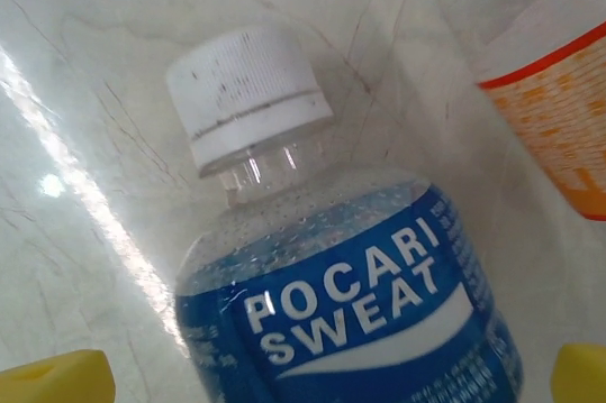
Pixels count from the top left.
Suppose a hand passes sideways just in front of the lens, blocking the blue-labelled Pocari Sweat bottle @ <351, 317> later than the white cap @ <251, 97>. From which side, left or right, did it enter?
Answer:
left
If the orange-labelled bottle @ <598, 102> and the white cap @ <251, 97> traded places in a tray, with the white cap @ <251, 97> moving to where the orange-labelled bottle @ <598, 102> is, which way in the image would the white cap @ <251, 97> move, left or right?
Answer:
right
Suppose a hand presses on the camera-view right side of the orange-labelled bottle @ <598, 102> and shoves it sideways; will the orange-labelled bottle @ <598, 102> go toward the gripper or away from the gripper?
Answer:
toward the gripper
